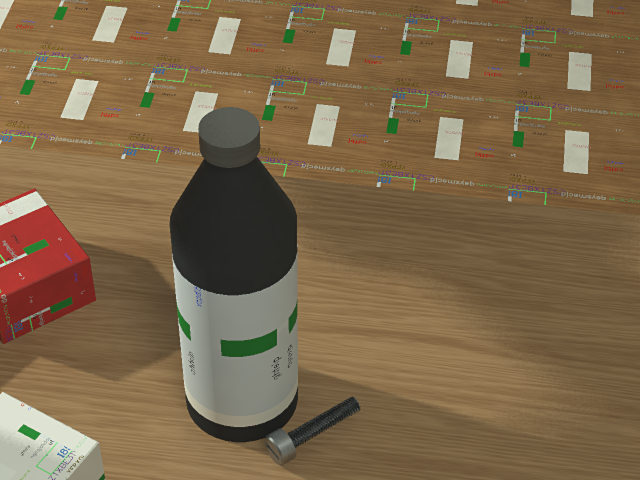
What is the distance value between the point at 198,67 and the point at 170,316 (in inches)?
47.87

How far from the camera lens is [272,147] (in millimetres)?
1969

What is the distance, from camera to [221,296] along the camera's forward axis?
0.752 metres

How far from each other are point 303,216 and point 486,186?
38.56 inches

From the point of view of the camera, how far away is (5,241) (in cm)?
89.5

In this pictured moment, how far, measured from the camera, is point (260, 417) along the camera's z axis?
0.829 m

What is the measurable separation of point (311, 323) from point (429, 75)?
1217mm

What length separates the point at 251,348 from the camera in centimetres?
78.3

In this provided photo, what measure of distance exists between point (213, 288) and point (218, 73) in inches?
53.39

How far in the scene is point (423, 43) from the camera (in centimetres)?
212.8

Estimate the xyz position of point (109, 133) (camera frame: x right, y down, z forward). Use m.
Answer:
(-0.286, -0.145, 1.986)

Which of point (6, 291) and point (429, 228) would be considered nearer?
point (6, 291)

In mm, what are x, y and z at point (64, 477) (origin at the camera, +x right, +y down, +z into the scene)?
(-127, 118, 727)

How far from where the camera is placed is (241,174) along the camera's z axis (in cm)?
71.8

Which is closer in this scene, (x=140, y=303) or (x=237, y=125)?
(x=237, y=125)

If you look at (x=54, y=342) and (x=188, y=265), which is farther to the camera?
(x=54, y=342)

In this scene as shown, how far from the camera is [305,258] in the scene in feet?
3.095
